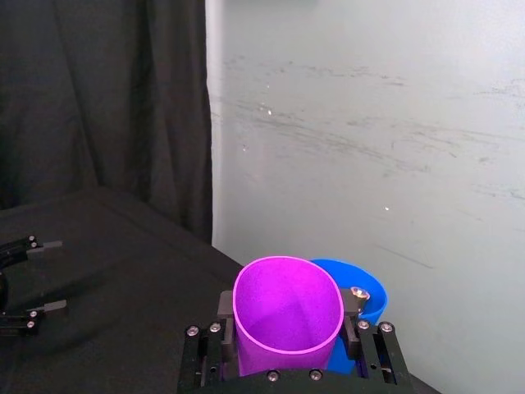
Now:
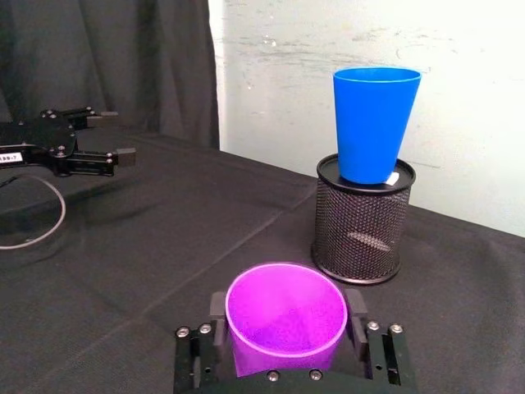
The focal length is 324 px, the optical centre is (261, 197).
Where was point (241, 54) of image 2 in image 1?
[237, 116]
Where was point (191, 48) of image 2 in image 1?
[186, 108]
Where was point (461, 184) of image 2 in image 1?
[455, 290]
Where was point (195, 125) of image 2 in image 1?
[187, 182]
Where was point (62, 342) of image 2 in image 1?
out of view
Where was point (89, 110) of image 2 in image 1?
[30, 241]
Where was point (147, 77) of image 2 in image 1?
[139, 137]
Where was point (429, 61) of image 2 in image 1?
[425, 159]
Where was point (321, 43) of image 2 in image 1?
[316, 120]
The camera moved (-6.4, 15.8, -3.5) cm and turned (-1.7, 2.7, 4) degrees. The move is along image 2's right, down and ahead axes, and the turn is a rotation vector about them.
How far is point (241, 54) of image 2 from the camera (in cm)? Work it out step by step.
Match in image 1: (237, 116)
Lens distortion: small
With the camera's turn undone = (237, 116) rotated by (1.7, -2.7, -4) degrees = (215, 108)
Parallax in y = 108 − 54 = 54 px
Pixels from centre = 108 − 197 = -89 px
Depth = (focal length × move down − pixels from centre × move ahead) / parallax = (324 × 15.8 − (-89) × (-3.5)) / 54 = (5119.2 − 311.5) / 54 = 4807.7 / 54 = 89.0 cm
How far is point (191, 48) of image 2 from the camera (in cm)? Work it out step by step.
Match in image 1: (186, 108)
Lens distortion: small
With the camera's turn undone = (186, 108) rotated by (1.7, -2.7, -4) degrees = (162, 103)
Parallax in y = 103 − 48 = 55 px
Pixels from centre = 103 − 197 = -94 px
Depth = (focal length × move down − pixels from centre × move ahead) / parallax = (324 × 15.8 − (-94) × (-3.5)) / 55 = (5119.2 − 329) / 55 = 4790.2 / 55 = 87.1 cm
